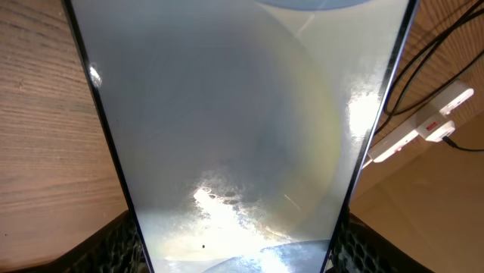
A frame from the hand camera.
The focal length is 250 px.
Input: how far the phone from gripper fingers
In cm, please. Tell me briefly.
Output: Roughly 5.7 cm.
